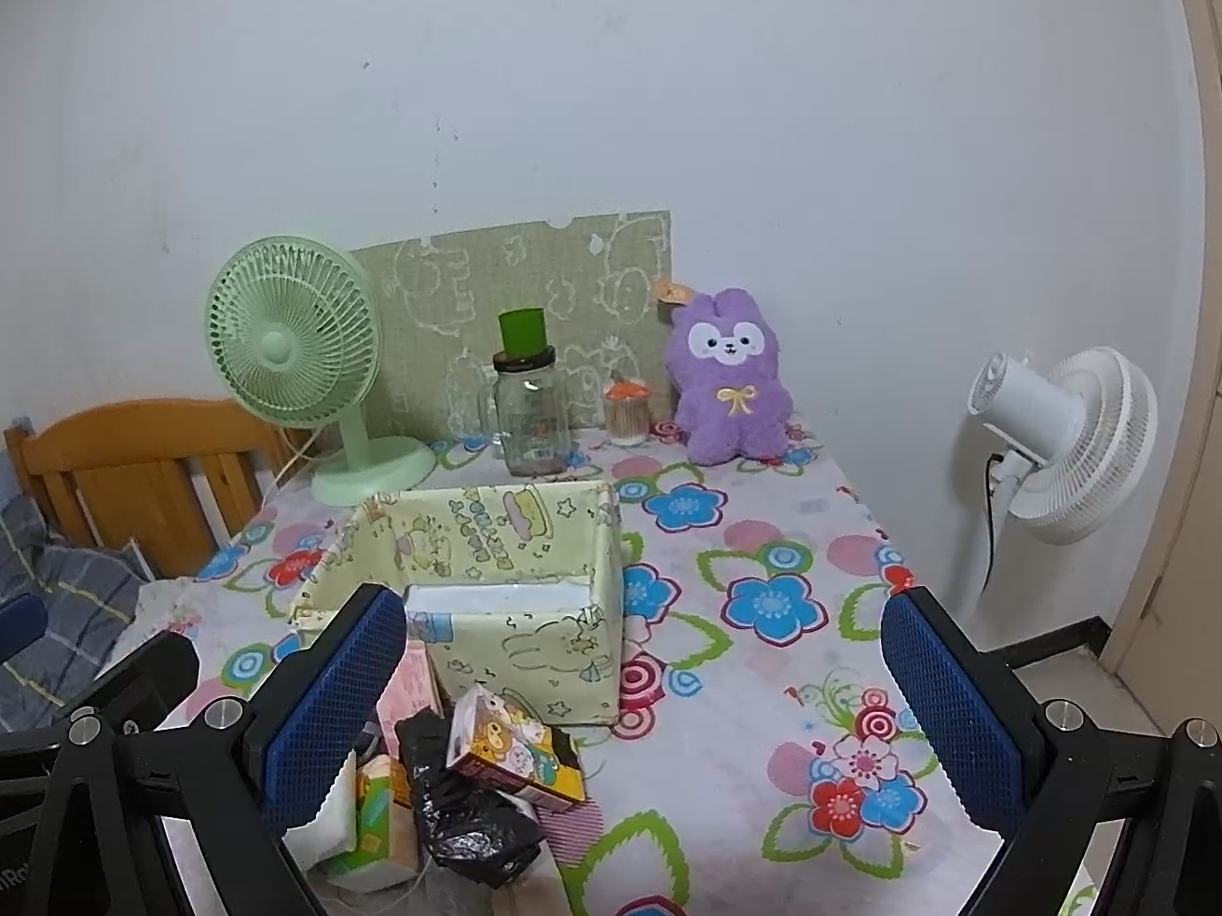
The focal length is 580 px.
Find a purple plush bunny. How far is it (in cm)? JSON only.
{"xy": [732, 376], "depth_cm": 65.2}
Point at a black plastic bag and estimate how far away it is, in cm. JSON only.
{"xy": [461, 805], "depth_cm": 22.4}
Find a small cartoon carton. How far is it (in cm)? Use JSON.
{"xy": [515, 754], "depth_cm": 25.3}
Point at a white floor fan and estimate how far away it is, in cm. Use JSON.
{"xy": [1067, 442], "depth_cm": 61.5}
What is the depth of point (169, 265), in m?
0.664
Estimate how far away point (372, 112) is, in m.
0.623
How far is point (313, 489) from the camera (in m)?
0.645
